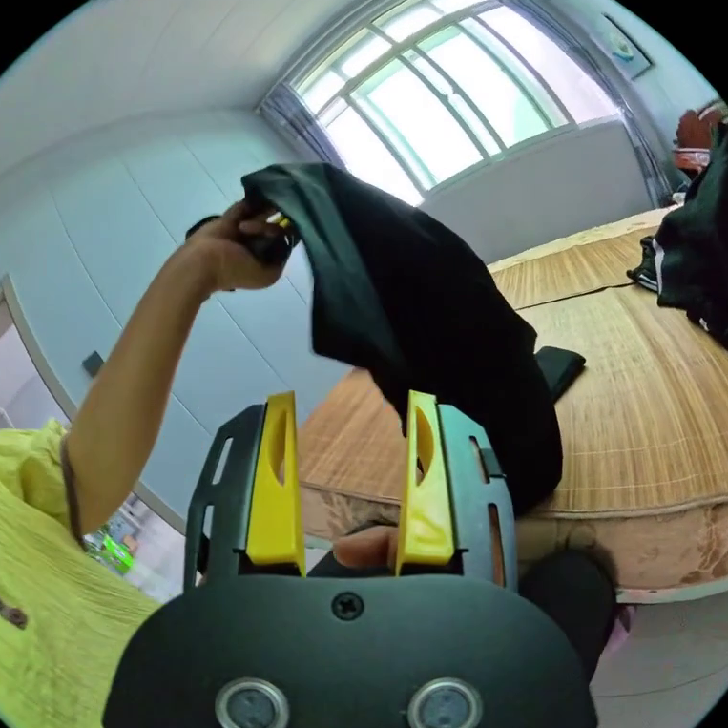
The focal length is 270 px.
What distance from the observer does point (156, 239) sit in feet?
4.062

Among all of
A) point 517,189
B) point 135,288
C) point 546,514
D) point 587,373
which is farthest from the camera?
point 517,189

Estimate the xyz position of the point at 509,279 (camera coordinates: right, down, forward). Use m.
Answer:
(0.677, -0.415, 1.131)

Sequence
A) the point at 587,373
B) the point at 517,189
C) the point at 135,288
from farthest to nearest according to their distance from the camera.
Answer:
the point at 517,189, the point at 135,288, the point at 587,373

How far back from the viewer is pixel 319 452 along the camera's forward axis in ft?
2.522

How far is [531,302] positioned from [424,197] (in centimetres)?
178.6

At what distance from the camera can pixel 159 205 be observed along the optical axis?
4.186ft

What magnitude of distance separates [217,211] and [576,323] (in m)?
2.093

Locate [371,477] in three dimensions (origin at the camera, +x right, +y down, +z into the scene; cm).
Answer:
(1.8, 24.9, 55.0)

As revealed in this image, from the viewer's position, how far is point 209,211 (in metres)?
1.520

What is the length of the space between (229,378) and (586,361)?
1518 millimetres

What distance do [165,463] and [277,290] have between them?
1265mm

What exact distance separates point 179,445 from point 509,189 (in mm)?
2754

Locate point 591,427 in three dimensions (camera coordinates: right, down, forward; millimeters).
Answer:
(372, 88, 333)

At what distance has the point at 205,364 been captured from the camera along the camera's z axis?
1.286m

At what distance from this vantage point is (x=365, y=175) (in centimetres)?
229.5

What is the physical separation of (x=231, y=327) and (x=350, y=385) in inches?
34.44

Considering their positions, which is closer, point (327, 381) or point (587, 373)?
point (587, 373)

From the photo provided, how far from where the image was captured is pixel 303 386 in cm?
167.5

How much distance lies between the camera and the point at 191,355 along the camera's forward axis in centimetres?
124.8

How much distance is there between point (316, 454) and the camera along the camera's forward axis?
0.769 m

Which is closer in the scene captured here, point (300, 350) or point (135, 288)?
point (135, 288)

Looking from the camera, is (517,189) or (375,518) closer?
(375,518)
